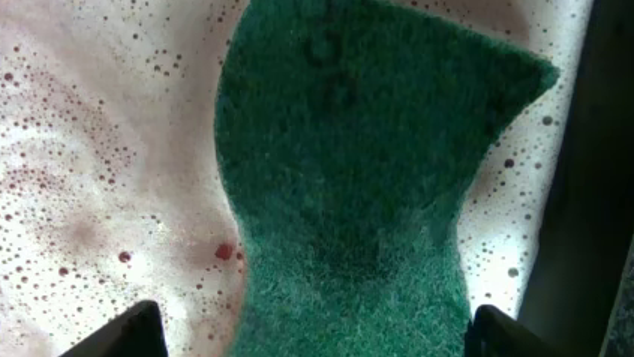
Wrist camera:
sideways and up-down end effector shift to the green sponge	Right: 0.5 inches, up: 1.5 inches.
forward gap from the jaw tips along the gripper's axis to the green sponge	1.1 inches.
